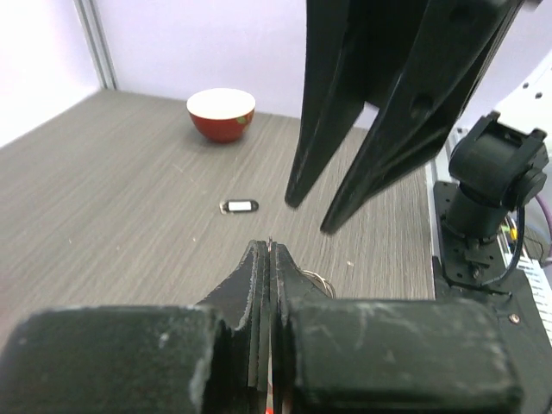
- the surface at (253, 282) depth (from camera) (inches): 3.8
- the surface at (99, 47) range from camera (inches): 29.6
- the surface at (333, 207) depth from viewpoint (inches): 6.7
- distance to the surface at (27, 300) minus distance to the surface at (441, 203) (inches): -5.2
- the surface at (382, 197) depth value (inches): 19.6
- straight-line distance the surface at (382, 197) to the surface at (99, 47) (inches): 27.6
